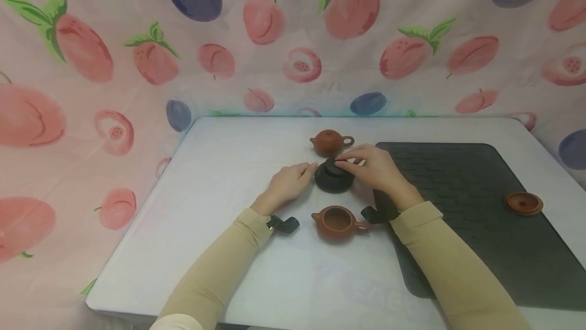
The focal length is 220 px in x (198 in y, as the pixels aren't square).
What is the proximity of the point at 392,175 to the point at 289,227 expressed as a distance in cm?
22.5

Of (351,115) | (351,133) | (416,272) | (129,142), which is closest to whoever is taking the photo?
(416,272)

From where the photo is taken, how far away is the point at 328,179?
1.643ft

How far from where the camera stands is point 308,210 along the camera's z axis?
1.615 feet

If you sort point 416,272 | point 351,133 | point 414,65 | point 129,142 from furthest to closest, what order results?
point 351,133 > point 414,65 > point 129,142 > point 416,272

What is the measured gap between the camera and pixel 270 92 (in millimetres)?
637

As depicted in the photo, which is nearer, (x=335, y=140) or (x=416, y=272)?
(x=416, y=272)

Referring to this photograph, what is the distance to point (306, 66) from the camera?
55.5cm

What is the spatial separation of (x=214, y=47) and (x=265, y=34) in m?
0.14

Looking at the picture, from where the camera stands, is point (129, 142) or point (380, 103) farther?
point (380, 103)

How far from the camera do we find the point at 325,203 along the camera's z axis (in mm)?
507

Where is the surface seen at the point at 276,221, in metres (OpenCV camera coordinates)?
(-0.030, 0.119, 0.429)

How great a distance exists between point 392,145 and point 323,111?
0.24m

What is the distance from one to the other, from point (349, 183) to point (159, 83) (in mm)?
561

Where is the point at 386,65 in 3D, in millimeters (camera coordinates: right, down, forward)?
(227, -268, 528)

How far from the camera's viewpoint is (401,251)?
1.307 ft

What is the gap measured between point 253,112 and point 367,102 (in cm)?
35.3

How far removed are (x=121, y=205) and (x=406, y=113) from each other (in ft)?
2.58

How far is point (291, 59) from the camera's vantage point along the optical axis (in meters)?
0.54

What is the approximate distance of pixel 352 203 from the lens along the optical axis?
49.4 cm

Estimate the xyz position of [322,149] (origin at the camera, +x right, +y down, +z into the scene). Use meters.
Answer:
(0.083, -0.048, 0.583)

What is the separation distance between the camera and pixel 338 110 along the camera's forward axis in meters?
0.68
